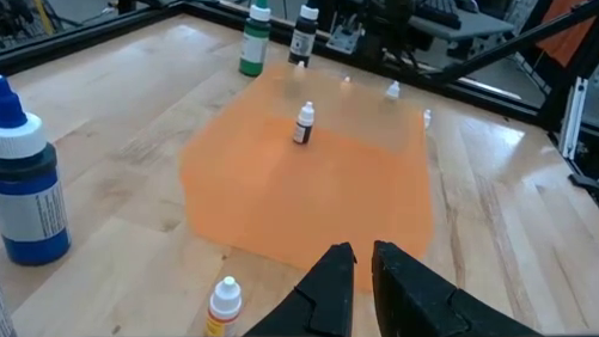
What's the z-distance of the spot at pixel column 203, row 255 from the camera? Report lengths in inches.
11

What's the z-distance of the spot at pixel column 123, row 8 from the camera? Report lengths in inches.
28

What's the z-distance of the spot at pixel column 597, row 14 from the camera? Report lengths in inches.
24

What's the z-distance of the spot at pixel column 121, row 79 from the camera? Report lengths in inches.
19

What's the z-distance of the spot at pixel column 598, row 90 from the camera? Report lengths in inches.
128

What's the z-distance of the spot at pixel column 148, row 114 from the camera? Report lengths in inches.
17

